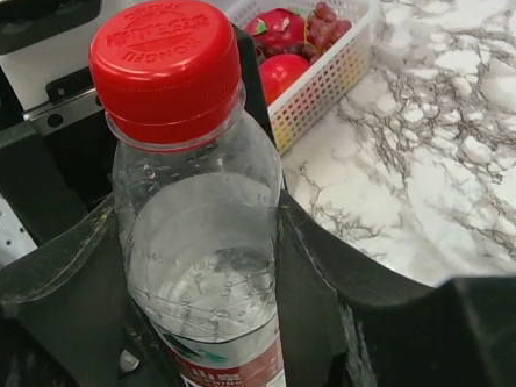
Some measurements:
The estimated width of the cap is 3 cm.
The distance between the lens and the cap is 9 cm.
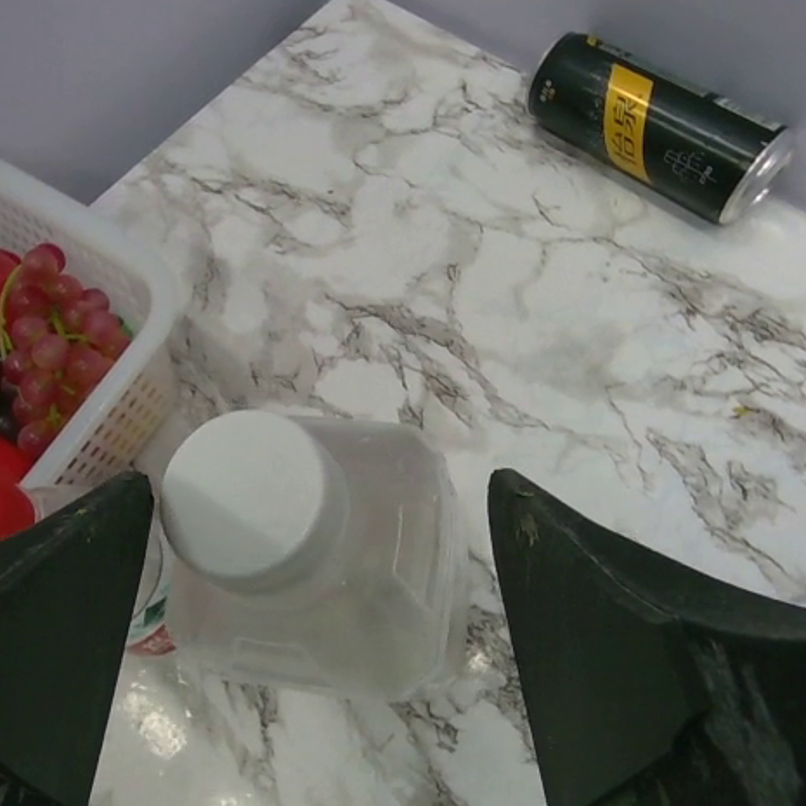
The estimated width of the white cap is 4 cm.
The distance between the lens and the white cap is 15 cm.
